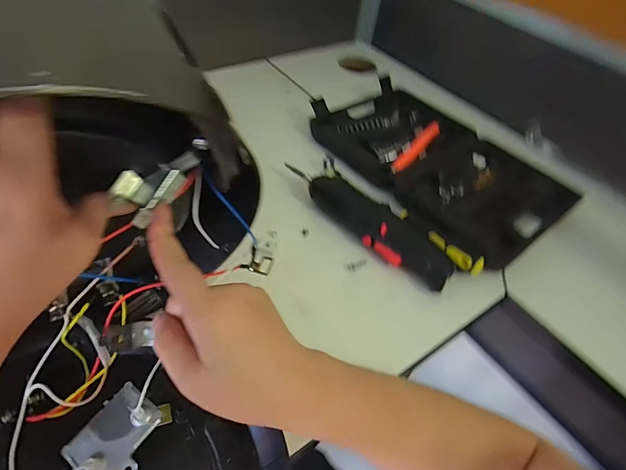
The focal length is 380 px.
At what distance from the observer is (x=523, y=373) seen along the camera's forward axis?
1.578ft

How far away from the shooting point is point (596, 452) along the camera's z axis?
0.445m

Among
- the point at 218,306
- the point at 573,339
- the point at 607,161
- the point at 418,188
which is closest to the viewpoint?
the point at 218,306

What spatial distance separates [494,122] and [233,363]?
0.612 meters

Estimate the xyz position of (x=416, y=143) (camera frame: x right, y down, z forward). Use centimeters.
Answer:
(15.4, -13.6, 56.4)

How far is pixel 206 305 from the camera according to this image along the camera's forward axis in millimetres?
202

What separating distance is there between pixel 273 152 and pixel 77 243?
14.67 inches

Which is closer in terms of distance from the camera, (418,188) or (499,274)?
(499,274)

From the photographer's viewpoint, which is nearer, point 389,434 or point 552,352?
point 389,434

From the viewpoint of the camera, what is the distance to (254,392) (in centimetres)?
21.1

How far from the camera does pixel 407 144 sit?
1.838ft

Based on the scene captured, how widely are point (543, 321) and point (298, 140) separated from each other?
1.268 ft

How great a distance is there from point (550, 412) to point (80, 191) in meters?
0.566

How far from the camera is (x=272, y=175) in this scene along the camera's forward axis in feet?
1.624

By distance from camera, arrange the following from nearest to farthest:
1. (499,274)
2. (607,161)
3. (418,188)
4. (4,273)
(4,273)
(499,274)
(418,188)
(607,161)

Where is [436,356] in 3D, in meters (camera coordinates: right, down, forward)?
(0.185, 0.182, 0.563)

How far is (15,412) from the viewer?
26.0 centimetres

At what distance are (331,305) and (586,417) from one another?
31.3 cm

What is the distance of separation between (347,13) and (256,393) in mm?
831

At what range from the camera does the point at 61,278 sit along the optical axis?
0.184 metres

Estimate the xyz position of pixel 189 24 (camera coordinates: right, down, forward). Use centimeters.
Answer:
(-21.7, -36.9, 65.7)

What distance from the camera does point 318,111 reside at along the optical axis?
0.569m

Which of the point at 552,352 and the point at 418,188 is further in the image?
the point at 418,188
